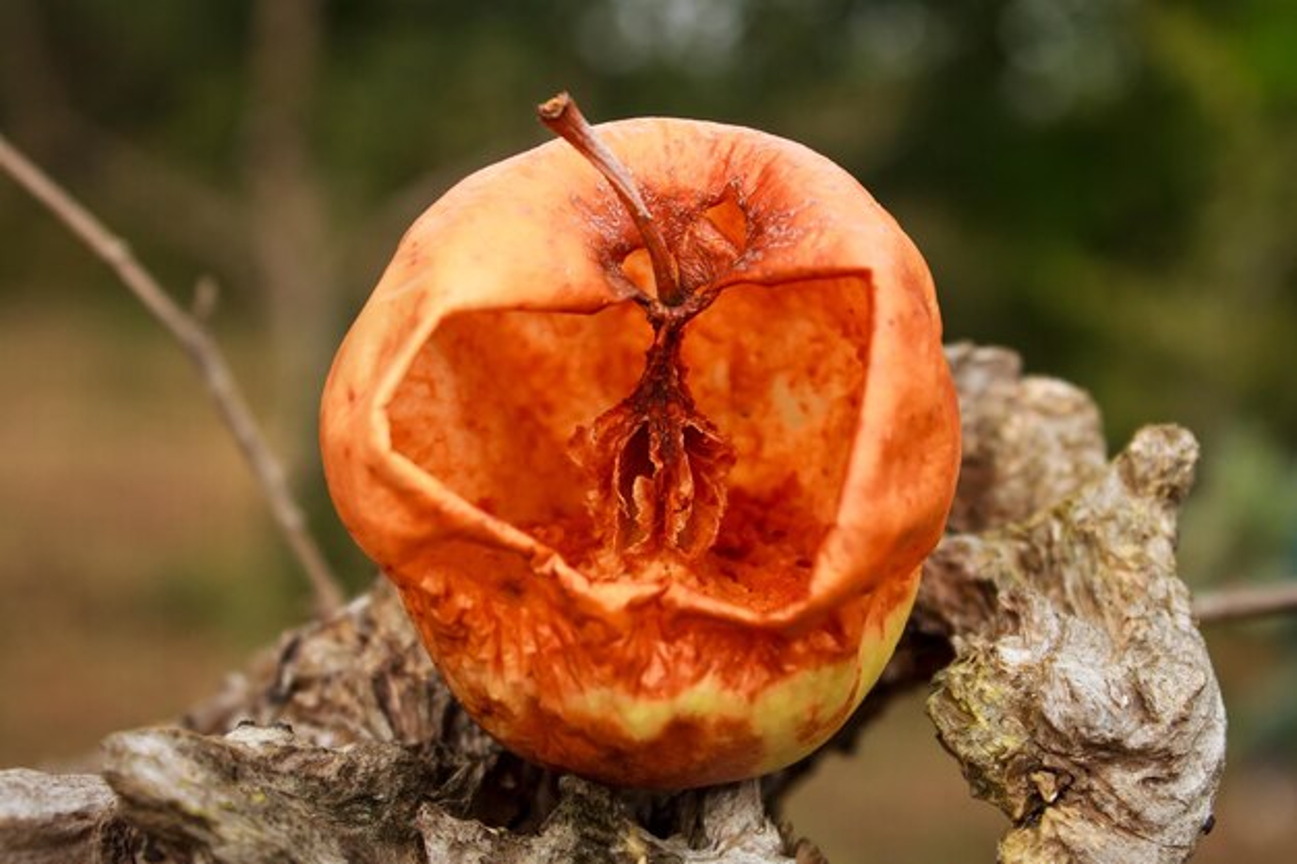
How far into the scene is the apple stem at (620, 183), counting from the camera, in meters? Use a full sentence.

The estimated depth of the apple stem at (620, 183) from the camera is 0.243 m.

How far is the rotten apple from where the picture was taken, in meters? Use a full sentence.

The camera sees the rotten apple at a depth of 0.265 m.

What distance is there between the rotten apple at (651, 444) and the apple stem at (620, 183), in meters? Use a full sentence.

The 3D distance between the rotten apple at (651, 444) and the apple stem at (620, 183) comes to 0.035 m.

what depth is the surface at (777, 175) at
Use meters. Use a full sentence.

The estimated depth of the surface at (777, 175) from the camera is 0.256 m.

